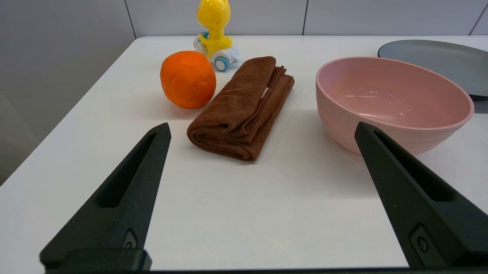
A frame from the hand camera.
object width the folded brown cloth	8.3 cm
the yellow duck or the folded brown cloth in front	the folded brown cloth
